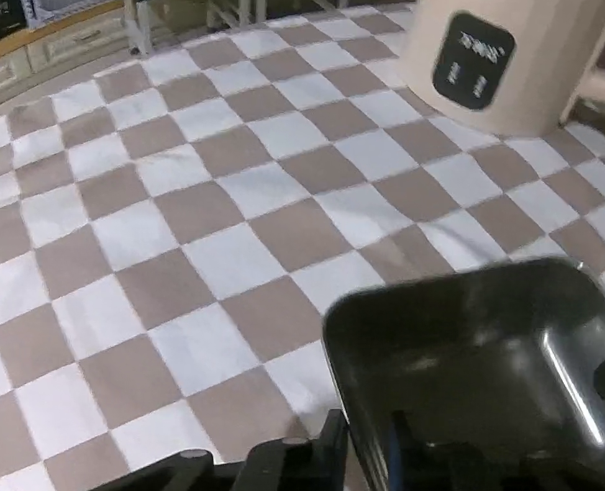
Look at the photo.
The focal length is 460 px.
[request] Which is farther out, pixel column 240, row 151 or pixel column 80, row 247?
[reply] pixel column 240, row 151
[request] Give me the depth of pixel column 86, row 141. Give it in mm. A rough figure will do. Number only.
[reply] 291
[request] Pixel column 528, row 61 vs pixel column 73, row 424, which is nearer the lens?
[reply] pixel column 73, row 424
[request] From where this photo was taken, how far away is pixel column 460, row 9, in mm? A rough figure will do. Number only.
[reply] 268
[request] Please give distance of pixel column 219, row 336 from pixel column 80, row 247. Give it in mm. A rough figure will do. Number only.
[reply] 100
